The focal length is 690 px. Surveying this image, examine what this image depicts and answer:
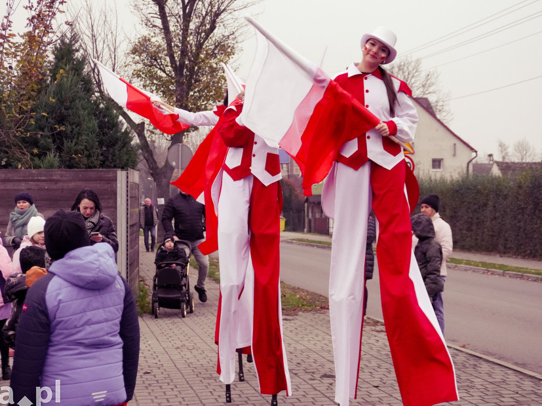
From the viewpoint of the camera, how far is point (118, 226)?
9648mm

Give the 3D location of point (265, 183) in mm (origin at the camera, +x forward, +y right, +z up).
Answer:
(5409, -47, 158)

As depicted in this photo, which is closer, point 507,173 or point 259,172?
point 259,172

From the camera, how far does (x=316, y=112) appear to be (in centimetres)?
456

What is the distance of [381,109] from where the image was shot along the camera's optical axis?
183 inches

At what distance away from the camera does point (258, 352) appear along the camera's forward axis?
5.16m

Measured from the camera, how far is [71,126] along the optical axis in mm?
12530

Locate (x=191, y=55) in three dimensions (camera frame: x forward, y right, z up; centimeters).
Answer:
(2737, -320, 592)

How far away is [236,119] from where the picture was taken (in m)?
5.39

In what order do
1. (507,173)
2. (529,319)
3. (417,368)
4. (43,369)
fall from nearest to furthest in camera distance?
(43,369)
(417,368)
(529,319)
(507,173)

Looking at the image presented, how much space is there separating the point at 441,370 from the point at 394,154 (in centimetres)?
142

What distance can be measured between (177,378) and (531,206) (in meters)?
19.3

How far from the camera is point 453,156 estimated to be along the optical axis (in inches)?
2198

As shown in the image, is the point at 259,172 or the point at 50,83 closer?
the point at 259,172

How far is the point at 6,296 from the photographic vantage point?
5.46 meters

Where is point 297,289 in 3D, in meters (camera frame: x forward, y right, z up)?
(14.04, 0.54, -1.78)

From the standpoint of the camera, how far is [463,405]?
5356mm

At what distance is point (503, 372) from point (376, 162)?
3.31 metres

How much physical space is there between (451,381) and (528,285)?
1326 centimetres

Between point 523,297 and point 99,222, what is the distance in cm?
988

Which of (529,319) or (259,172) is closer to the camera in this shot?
(259,172)

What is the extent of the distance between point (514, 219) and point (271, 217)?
809 inches

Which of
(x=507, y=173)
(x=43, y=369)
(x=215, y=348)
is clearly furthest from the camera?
(x=507, y=173)
